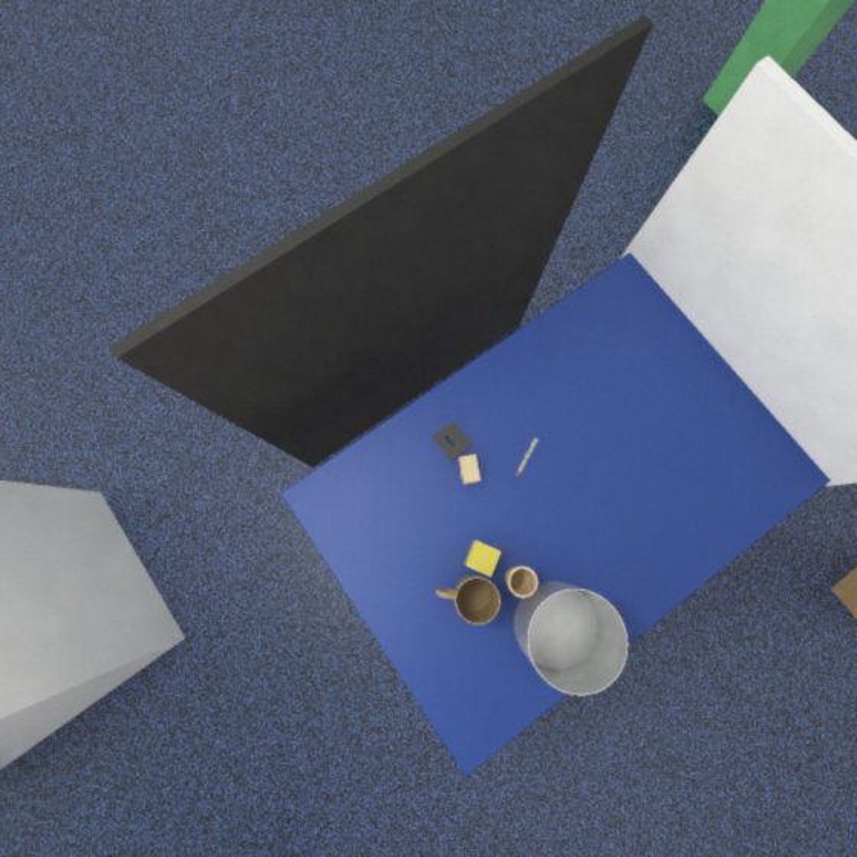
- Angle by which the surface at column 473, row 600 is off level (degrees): 1
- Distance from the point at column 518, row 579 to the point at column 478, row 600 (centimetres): 8.4
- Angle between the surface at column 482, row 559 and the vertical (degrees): 90
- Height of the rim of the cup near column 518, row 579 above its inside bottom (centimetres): 7.0
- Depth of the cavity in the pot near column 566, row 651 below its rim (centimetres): 13.4
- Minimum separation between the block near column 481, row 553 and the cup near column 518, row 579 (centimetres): 2.6
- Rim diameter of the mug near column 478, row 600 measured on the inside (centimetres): 7.2
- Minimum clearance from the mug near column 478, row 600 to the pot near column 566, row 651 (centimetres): 4.6
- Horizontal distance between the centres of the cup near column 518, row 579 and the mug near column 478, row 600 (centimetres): 8.5
